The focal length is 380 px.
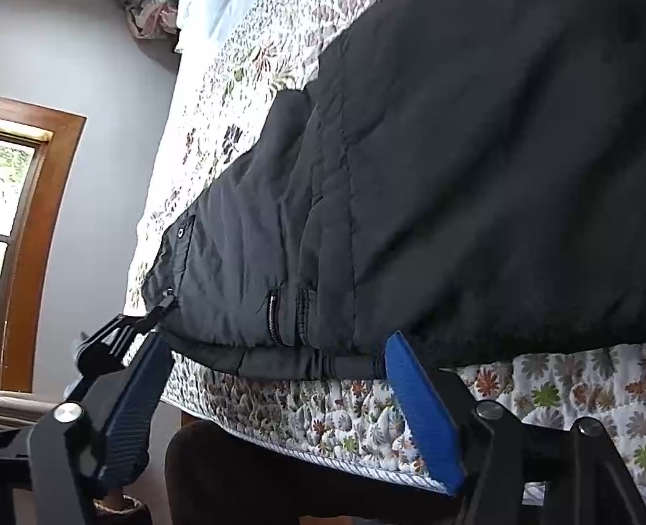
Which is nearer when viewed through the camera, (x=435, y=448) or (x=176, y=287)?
(x=435, y=448)

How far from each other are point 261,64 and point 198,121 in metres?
0.321

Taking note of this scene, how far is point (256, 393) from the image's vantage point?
0.385m

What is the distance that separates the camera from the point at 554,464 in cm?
6.6

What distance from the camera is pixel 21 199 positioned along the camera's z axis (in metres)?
1.301

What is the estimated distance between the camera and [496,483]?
0.189 ft

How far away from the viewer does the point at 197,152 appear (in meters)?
0.791

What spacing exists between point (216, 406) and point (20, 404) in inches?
43.47

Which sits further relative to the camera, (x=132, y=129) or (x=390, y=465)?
(x=132, y=129)

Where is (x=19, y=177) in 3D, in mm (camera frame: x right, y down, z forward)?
(-1428, -380, 1327)

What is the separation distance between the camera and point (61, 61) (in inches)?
57.19

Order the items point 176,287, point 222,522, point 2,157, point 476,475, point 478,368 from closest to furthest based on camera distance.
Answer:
point 476,475 < point 478,368 < point 222,522 < point 176,287 < point 2,157

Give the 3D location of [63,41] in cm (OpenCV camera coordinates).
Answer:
(-142.9, -123.3, 146.6)

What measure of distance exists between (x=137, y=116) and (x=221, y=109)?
1.317m

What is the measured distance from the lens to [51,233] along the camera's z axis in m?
1.334

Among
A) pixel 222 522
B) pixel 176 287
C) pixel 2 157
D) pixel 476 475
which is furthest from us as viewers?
pixel 2 157

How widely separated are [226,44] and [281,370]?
0.843 metres

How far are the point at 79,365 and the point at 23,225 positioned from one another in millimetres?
1388

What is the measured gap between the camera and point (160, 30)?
5.724 feet

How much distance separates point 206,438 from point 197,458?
3.2 cm

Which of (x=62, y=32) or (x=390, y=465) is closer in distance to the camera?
(x=390, y=465)

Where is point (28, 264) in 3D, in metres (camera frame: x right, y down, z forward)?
(-1.239, 0.035, 1.243)

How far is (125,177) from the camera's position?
1606 mm
